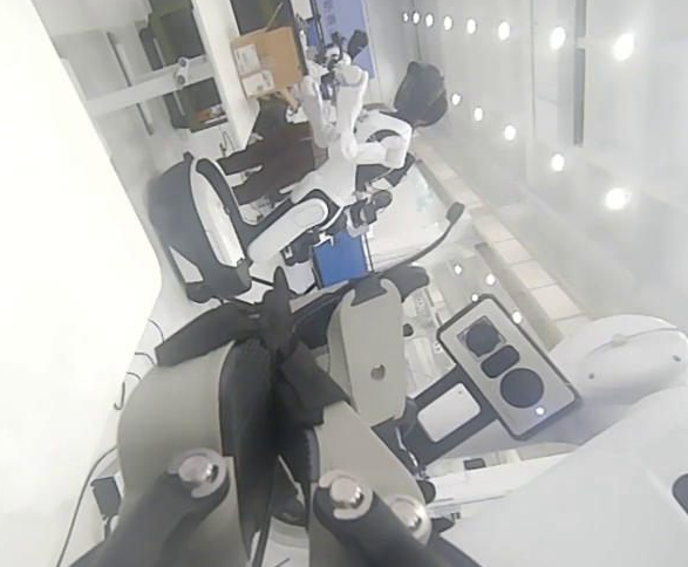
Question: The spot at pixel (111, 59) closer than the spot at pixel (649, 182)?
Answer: Yes.

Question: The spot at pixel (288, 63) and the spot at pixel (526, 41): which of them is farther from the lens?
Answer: spot at pixel (526, 41)

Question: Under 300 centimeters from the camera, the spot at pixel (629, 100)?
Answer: No.

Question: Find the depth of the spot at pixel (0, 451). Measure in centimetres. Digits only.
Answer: 37

